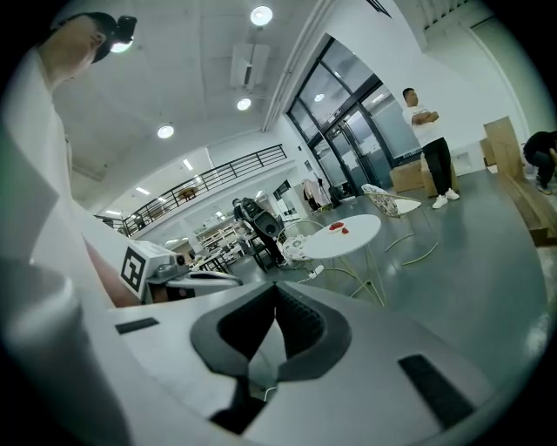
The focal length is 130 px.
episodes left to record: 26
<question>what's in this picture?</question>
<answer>A tilted fisheye view over gripper fingers shows a bright, high-ceilinged room with a round white table, patterned chairs, cardboard boxes and several people.</answer>
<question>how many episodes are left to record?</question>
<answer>26 episodes</answer>
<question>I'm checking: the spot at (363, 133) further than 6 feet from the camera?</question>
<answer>yes</answer>
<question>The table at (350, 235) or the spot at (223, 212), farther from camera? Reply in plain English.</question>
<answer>Farther: the spot at (223, 212)</answer>
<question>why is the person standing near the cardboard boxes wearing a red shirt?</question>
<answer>The shirt is white, not red.</answer>
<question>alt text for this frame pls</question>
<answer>Gripper view of a large indoor workspace</answer>
